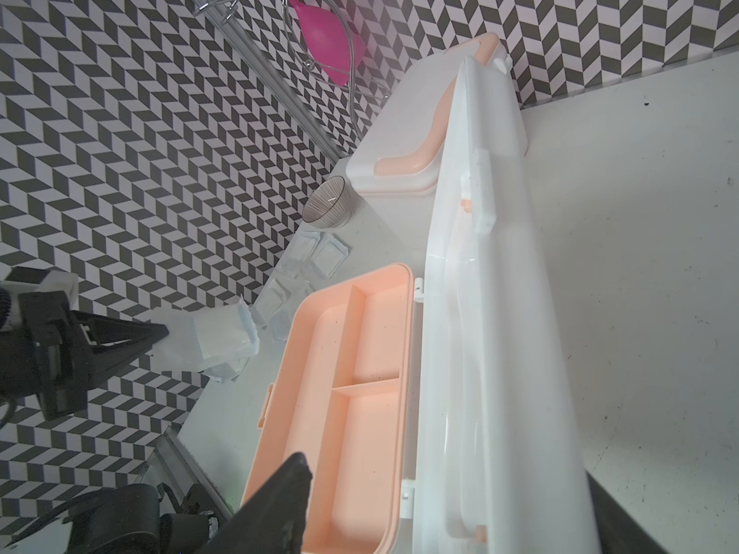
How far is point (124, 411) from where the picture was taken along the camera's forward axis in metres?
0.614

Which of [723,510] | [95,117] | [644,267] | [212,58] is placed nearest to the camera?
[723,510]

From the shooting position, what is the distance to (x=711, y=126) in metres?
0.299

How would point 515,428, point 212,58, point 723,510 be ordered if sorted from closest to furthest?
1. point 515,428
2. point 723,510
3. point 212,58

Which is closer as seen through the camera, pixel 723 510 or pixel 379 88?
pixel 723 510

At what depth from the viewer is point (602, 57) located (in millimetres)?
411

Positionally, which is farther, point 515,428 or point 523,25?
point 523,25

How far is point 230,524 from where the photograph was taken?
0.229 ft

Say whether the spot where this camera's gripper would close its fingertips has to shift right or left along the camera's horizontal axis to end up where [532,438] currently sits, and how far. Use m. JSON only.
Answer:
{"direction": "right", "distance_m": 0.021}

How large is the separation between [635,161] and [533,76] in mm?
226

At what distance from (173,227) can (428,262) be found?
0.602 metres

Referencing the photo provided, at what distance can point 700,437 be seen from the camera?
7.67 inches

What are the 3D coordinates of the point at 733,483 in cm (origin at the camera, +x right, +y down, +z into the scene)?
(24.3, 12.8, 17.5)

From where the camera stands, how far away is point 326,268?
0.591 metres

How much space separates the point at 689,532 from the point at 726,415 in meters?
0.081

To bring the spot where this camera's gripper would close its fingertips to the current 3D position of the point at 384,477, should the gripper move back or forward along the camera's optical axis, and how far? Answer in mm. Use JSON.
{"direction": "forward", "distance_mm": 131}

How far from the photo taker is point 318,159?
0.857 m

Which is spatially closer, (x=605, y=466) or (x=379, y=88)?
(x=605, y=466)

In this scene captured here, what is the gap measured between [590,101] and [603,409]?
0.401 m

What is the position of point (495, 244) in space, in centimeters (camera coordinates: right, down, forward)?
(3.3, -0.8, 7.7)

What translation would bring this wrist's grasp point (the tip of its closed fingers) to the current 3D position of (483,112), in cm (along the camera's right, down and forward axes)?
(2.9, -10.7, 1.4)

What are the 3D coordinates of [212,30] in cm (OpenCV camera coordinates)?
(-31.0, -46.2, 67.7)

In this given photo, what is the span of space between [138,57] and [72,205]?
0.265 m

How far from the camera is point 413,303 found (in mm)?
256

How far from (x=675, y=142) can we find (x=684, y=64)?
0.477ft

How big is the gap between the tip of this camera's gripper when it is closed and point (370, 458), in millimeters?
168

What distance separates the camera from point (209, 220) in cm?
69.8
